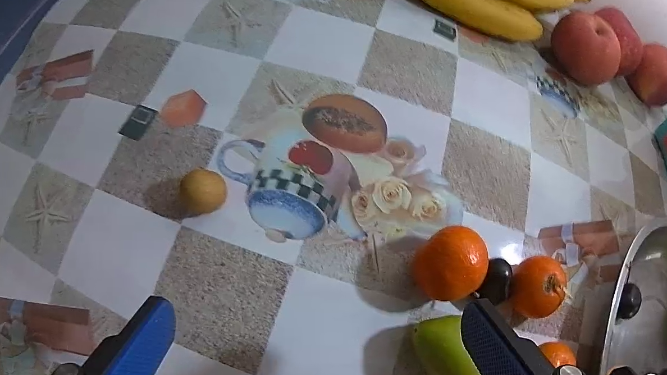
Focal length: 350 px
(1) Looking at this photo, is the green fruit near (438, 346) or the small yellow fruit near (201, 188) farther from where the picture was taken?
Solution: The small yellow fruit.
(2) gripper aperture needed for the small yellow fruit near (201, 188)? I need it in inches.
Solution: About 1.0 inches.
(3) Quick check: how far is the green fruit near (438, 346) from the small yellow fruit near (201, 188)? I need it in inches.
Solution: approx 5.5 inches
